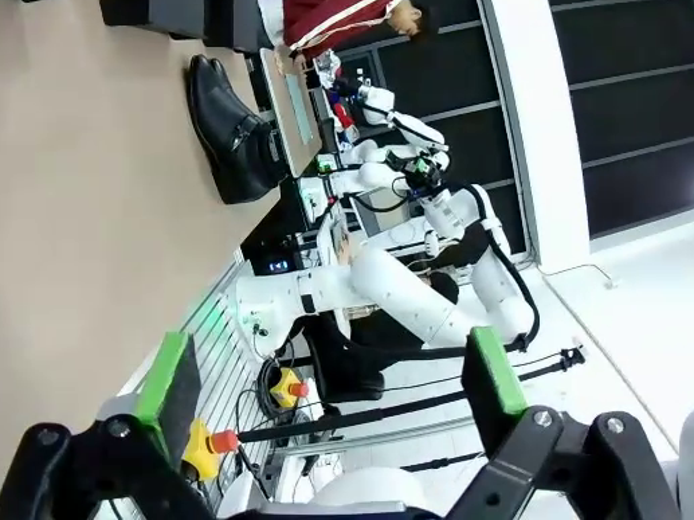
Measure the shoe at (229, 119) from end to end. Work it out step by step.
Physical size ≈ 26.1 cm
Opposite edges: (205, 58), (260, 197)
Apparent size = √((260 - 205)² + (197 - 58)²) = 149 px
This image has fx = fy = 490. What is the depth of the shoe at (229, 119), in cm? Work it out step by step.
Depth = focal length × physical size / apparent size = 490 × 26.1 / 149 = 85.8 cm
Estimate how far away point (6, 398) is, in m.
0.28
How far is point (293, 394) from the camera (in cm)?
116.4
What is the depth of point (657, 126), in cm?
394.9
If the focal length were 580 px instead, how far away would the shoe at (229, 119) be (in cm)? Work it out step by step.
Depth = focal length × physical size / apparent size = 580 × 26.1 / 149 = 101.6 cm
